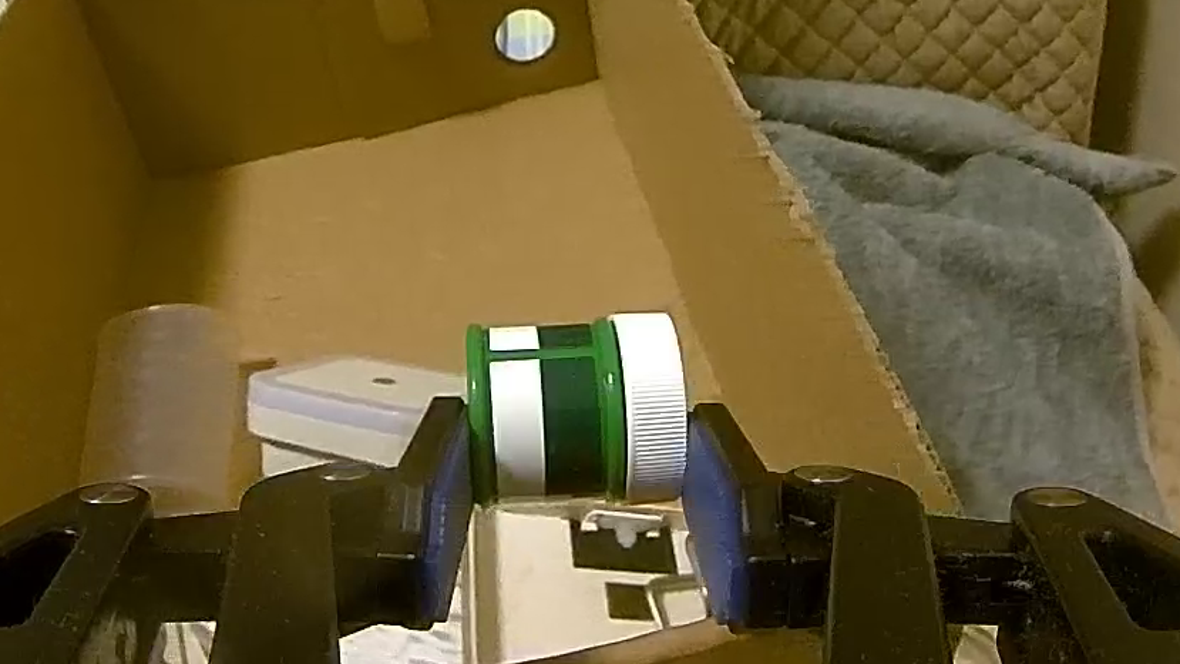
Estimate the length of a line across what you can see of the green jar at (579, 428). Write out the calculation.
Physical size ≈ 2.6 cm
Edges: (570, 324), (586, 506)
Size in the image = √((586 − 570)² + (506 − 324)²) = 183 px
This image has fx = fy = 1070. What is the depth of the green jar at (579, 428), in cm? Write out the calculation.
Depth = focal length × physical size ÷ size in the image = 1070 × 2.6 ÷ 183 = 15.2 cm
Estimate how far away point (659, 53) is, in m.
0.305
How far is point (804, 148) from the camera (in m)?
0.731
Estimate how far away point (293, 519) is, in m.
0.091
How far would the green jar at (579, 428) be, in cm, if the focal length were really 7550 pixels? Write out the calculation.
Depth = focal length × physical size ÷ size in the image = 7550 × 2.6 ÷ 183 = 107.3 cm
